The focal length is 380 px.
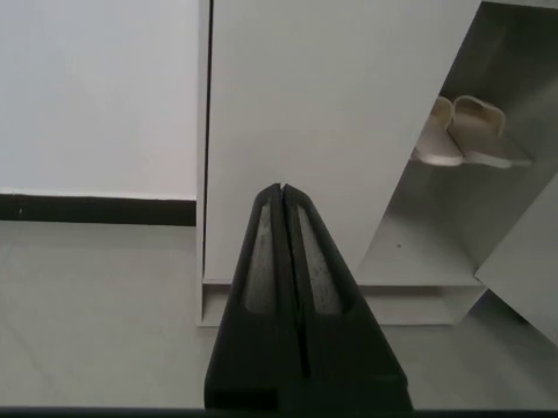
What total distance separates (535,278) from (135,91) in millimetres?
754

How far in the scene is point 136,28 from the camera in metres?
0.61

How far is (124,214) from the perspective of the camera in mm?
853

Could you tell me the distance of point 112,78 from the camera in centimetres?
66.2

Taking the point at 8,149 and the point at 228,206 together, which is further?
the point at 8,149

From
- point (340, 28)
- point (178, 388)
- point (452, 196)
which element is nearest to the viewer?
point (340, 28)

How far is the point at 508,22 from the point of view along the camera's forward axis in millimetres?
693

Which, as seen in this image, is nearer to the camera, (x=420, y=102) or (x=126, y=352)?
(x=420, y=102)

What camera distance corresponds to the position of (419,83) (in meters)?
0.43

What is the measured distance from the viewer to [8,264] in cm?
75.0

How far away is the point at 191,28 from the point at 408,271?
1.888 feet

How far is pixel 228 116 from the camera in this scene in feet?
1.35

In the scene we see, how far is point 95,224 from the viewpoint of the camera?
859 mm

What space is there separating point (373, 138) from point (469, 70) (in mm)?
410

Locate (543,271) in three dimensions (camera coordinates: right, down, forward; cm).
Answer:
(41.7, 9.9, 63.2)

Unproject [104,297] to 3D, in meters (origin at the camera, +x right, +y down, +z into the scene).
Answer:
(-0.350, 0.177, 0.733)

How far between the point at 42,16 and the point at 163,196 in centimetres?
40.2

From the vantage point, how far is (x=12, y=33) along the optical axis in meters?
0.59

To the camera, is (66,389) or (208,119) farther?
(66,389)

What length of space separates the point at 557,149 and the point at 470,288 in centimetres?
30.5

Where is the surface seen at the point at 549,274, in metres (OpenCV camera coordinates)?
(0.423, 0.103, 0.627)

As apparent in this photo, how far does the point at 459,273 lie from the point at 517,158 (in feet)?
0.77

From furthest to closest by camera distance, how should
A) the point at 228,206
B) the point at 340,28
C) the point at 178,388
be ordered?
the point at 178,388 > the point at 228,206 > the point at 340,28
